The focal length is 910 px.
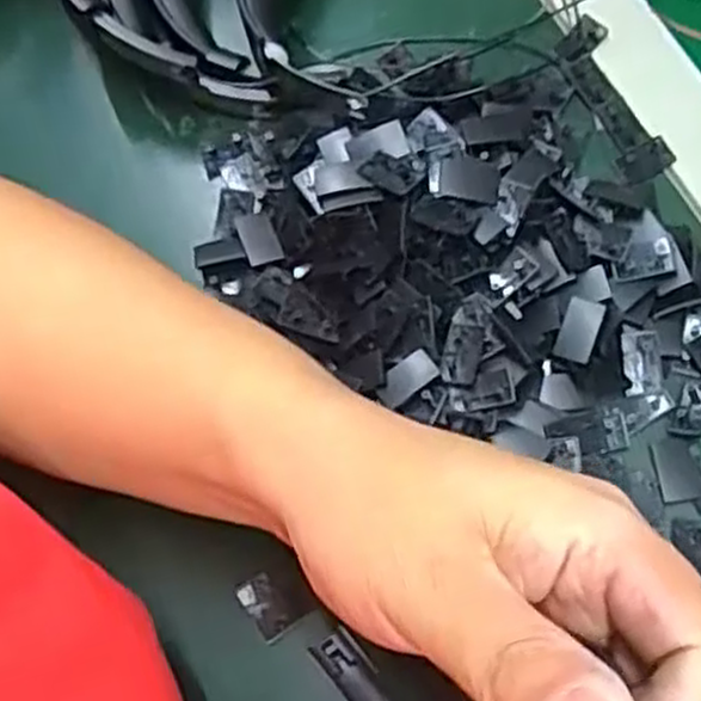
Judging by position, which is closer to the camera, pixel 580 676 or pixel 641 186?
pixel 580 676

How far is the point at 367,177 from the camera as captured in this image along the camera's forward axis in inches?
15.25

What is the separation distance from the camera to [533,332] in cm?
36.7

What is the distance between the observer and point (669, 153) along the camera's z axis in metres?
0.404

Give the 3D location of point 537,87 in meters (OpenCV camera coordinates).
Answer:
(0.086, -0.119, 0.418)

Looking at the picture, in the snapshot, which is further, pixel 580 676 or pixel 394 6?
pixel 394 6

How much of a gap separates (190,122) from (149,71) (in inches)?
1.13

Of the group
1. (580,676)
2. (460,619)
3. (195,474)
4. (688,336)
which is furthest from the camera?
(688,336)

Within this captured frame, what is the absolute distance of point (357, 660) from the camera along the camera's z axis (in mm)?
334

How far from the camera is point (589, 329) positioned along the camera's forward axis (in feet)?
1.190

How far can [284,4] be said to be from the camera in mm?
449

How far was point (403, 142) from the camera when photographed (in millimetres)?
396

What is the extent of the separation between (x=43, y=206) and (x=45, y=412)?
0.077 metres

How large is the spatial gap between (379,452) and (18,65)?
0.362 meters

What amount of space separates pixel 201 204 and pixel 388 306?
0.374ft

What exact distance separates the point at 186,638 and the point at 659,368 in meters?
0.217

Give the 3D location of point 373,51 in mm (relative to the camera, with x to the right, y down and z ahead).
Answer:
(12, -141, 446)

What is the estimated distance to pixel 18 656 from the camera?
224 millimetres

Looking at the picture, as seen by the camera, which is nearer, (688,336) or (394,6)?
(688,336)

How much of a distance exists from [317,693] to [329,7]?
1.051 feet

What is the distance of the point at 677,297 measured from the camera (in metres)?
0.371

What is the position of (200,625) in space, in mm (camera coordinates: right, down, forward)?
(-57, 106, 348)

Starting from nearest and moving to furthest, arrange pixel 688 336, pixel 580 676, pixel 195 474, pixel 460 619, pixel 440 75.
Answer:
pixel 580 676 < pixel 460 619 < pixel 195 474 < pixel 688 336 < pixel 440 75
